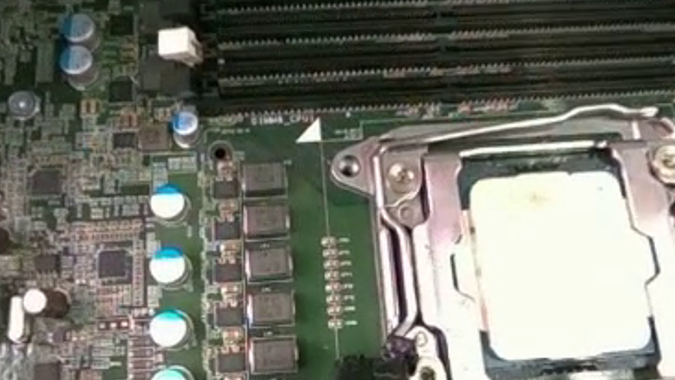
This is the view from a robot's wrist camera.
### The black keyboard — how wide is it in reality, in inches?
The camera can't see the black keyboard from here.

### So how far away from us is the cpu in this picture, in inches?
Approximately 6.9 in.

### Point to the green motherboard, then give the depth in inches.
<107, 203>, 7.2 in

